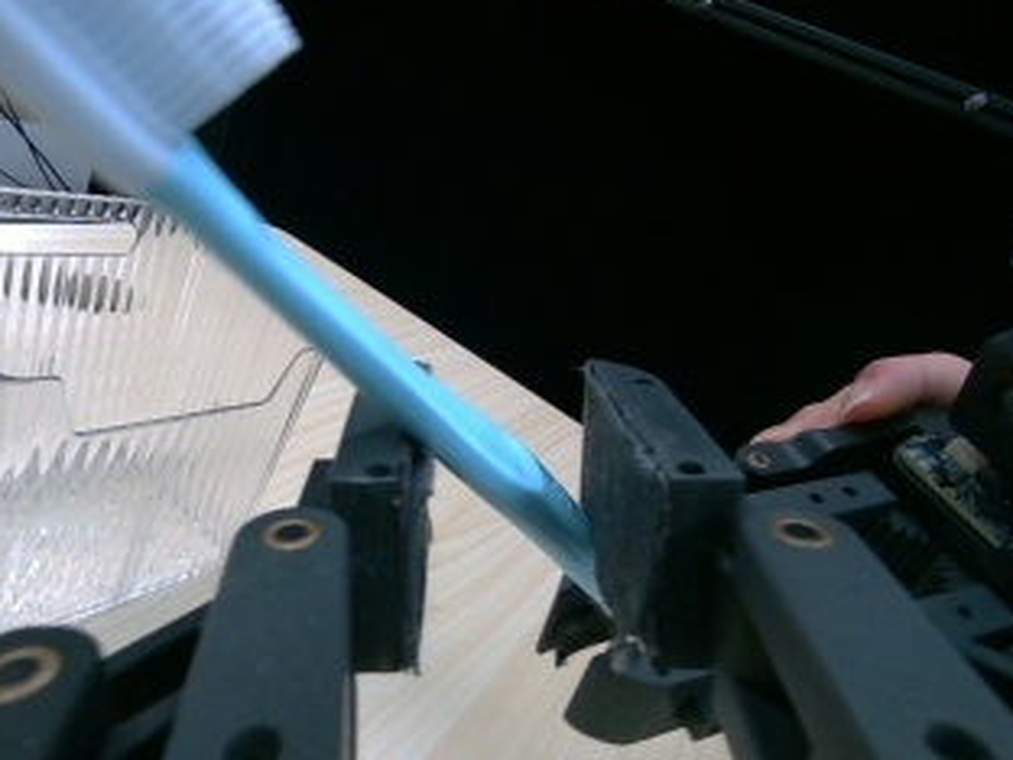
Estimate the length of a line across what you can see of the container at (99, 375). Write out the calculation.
Physical span ≈ 14.2 cm
Opposite edges: (95, 196), (109, 605)
Span in pixels = √((109 - 95)² + (605 - 196)²) = 409 px
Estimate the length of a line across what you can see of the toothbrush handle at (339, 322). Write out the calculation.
Physical span ≈ 7.2 cm
Opposite edges: (173, 168), (594, 559)
Span in pixels = √((594 - 173)² + (559 - 168)²) = 575 px
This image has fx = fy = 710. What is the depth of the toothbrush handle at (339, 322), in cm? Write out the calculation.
Depth = focal length × physical span / span in pixels = 710 × 7.2 / 575 = 8.9 cm
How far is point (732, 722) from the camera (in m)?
0.071
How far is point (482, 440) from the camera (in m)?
0.092
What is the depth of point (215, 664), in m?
0.053
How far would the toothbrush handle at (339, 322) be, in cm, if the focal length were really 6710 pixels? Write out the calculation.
Depth = focal length × physical span / span in pixels = 6710 × 7.2 / 575 = 84.0 cm
